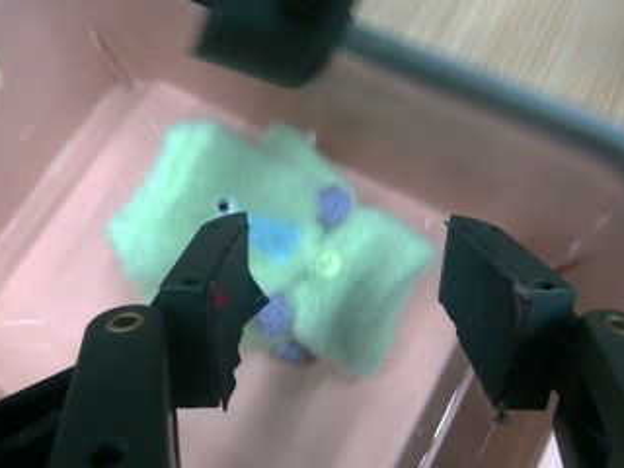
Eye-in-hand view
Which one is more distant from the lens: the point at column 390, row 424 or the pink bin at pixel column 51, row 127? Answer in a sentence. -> Between the point at column 390, row 424 and the pink bin at pixel column 51, row 127, the greater distance from the camera belongs to the pink bin at pixel column 51, row 127.
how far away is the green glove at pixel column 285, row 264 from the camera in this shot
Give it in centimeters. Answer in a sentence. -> The depth of the green glove at pixel column 285, row 264 is 15.8 centimeters.
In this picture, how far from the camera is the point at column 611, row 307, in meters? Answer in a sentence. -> The distance between the lens and the point at column 611, row 307 is 0.127 meters.
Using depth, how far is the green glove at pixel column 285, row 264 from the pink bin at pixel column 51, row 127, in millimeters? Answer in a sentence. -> The vector from the green glove at pixel column 285, row 264 to the pink bin at pixel column 51, row 127 has a length of 155 millimeters.
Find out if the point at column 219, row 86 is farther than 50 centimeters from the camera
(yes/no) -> No.
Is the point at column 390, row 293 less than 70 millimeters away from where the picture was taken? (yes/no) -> No.
